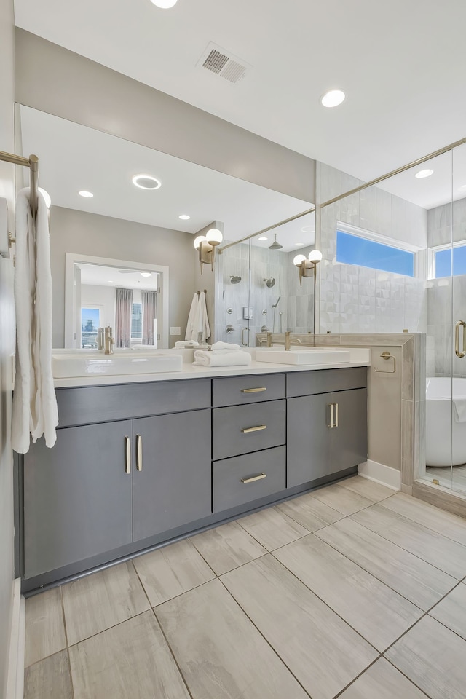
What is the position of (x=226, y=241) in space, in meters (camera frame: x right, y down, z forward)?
(-0.04, -0.77, 2.29)

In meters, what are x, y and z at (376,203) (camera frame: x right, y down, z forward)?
(1.32, -1.34, 2.96)

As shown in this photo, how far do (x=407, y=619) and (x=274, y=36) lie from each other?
8.80 feet

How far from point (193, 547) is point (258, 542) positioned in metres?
0.32

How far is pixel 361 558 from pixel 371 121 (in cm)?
274

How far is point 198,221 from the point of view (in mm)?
2164

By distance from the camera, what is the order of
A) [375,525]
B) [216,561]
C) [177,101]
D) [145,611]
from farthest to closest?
[177,101]
[375,525]
[216,561]
[145,611]

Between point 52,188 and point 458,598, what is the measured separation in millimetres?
2605

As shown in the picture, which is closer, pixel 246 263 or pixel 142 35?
pixel 142 35

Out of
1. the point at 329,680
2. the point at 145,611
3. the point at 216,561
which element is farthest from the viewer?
the point at 216,561

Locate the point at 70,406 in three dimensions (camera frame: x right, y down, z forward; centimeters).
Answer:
(-64, 22, 126)

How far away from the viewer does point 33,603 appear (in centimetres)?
120

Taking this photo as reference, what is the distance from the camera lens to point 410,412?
2.07 m

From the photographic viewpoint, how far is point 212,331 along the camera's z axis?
2.25 meters

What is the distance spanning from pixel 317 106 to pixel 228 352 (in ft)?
5.86

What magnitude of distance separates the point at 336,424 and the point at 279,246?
146 centimetres

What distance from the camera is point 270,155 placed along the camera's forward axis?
2.55m

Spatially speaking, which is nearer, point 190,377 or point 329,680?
point 329,680

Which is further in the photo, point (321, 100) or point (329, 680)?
point (321, 100)

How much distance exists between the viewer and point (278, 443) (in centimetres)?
187

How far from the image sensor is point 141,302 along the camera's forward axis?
195 cm

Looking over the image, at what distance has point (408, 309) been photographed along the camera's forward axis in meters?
2.74

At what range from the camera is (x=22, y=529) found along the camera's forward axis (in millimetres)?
1175
